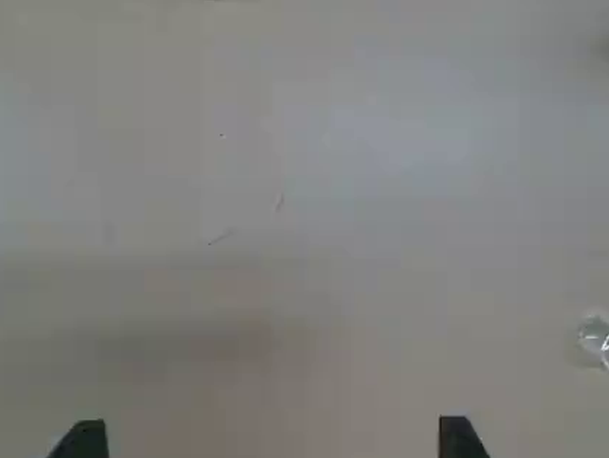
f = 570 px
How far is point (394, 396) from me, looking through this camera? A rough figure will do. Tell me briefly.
About 65 cm.

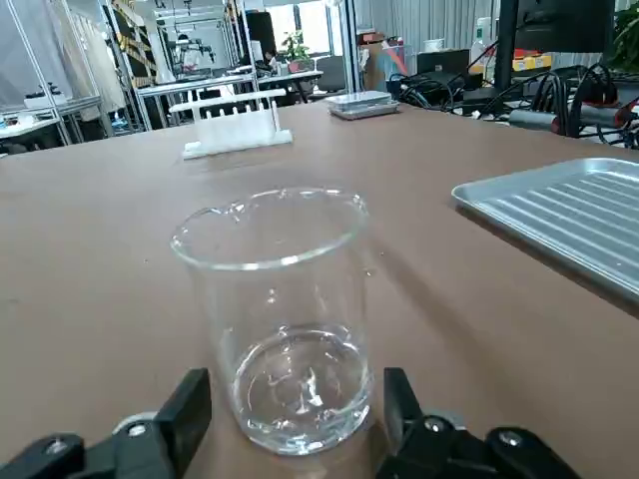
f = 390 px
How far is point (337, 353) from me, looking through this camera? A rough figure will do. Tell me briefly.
About 18 cm.

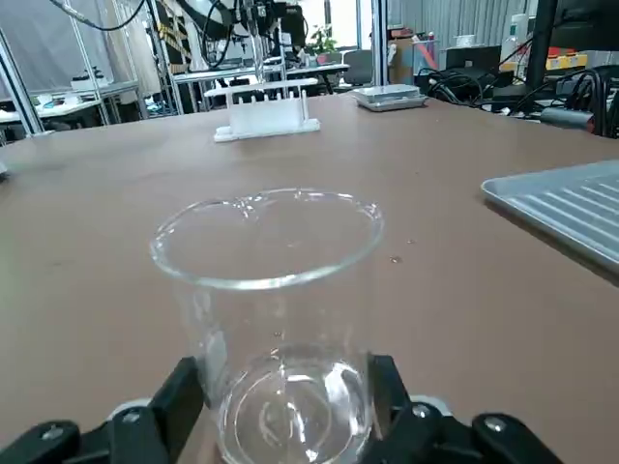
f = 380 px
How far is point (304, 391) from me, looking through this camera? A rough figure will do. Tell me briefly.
About 15 cm.

